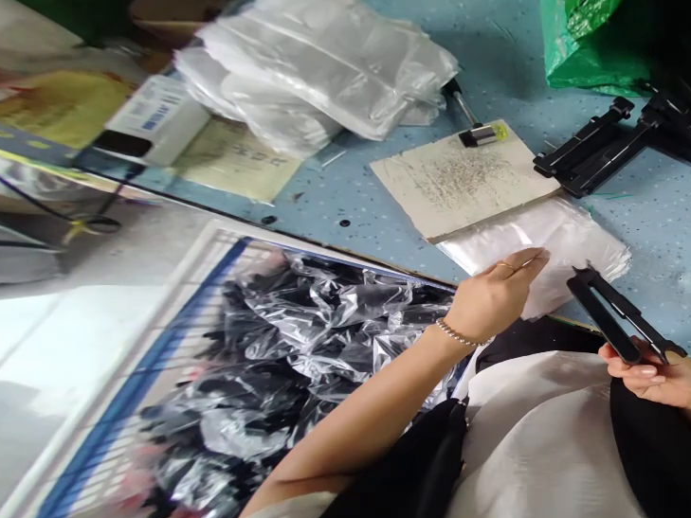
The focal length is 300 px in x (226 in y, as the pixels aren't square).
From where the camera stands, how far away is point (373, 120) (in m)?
0.44

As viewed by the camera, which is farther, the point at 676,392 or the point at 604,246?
the point at 604,246

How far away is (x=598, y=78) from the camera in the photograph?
1.105 ft

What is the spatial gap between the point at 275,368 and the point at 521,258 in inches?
30.65

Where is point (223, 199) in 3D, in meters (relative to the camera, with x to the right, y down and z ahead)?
(-0.128, -0.097, 0.569)

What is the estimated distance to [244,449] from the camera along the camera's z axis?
0.80 metres

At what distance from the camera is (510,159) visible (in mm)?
375

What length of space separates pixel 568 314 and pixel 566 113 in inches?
14.96

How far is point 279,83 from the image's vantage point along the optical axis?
470 millimetres

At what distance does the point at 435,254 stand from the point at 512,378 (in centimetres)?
25.1

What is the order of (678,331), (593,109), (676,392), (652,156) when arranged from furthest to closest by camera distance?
(593,109)
(652,156)
(678,331)
(676,392)

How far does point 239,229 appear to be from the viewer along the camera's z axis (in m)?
0.89

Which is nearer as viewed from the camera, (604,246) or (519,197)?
(604,246)

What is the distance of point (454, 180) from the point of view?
0.41 m

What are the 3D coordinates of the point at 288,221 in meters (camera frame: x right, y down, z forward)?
(-0.065, -0.063, 0.529)

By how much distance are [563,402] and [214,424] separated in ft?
2.41

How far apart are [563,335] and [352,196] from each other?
388 millimetres

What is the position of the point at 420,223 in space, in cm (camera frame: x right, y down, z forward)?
(7.0, -5.9, 41.1)

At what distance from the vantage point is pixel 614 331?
20.4 centimetres

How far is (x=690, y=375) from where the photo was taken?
0.17m

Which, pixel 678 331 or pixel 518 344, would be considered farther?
pixel 518 344

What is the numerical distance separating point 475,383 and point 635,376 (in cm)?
27.3

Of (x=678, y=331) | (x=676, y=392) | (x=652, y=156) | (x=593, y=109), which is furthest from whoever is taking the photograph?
(x=593, y=109)
